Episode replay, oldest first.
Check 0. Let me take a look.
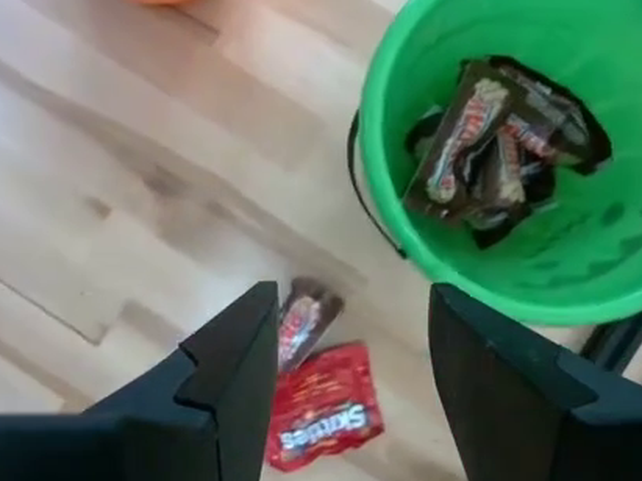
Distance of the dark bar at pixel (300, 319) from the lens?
~32.7cm.
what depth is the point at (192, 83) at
~35.0cm.
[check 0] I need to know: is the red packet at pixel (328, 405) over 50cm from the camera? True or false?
False.
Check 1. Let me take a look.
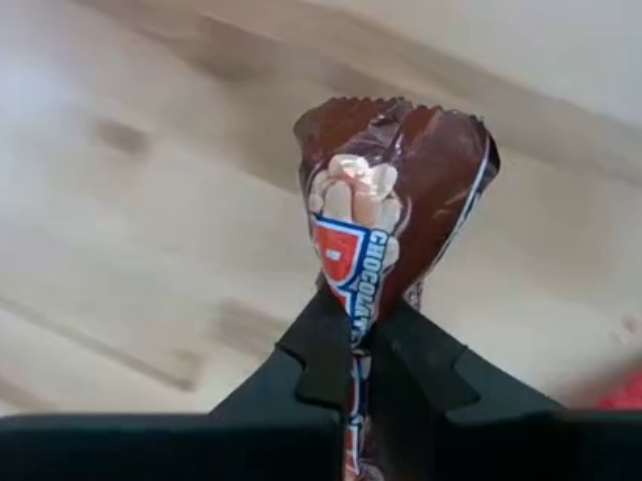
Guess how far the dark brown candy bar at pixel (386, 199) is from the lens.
~9.0cm.
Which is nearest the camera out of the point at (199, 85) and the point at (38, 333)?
The point at (199, 85).
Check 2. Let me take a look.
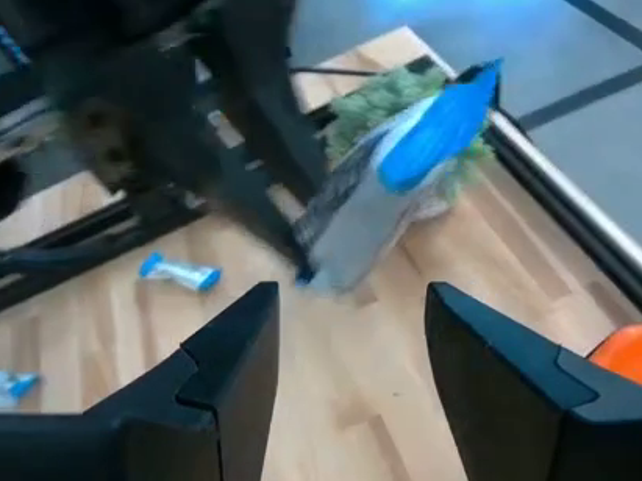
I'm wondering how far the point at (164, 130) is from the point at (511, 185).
~46.0cm.
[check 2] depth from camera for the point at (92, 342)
~54.3cm.
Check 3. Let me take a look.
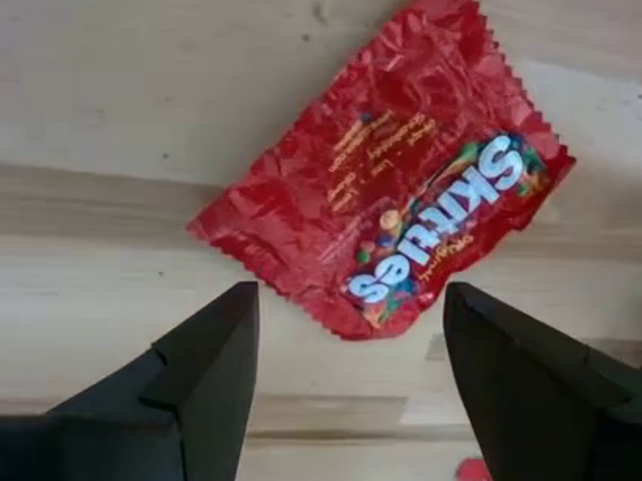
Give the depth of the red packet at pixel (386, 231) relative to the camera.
~13.3cm.
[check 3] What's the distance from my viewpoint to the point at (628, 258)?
~17.1cm.
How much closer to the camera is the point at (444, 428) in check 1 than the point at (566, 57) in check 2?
177.4cm.
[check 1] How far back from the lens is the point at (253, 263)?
~17.8cm.
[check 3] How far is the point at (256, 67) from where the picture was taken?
~11.9cm.
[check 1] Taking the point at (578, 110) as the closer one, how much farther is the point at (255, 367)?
~3.9cm.
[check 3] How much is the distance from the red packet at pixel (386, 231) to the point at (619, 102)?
~7.6cm.
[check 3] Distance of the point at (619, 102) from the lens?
~14.1cm.
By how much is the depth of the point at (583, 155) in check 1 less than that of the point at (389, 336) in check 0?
20.0cm.
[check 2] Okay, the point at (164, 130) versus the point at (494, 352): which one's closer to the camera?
The point at (494, 352).
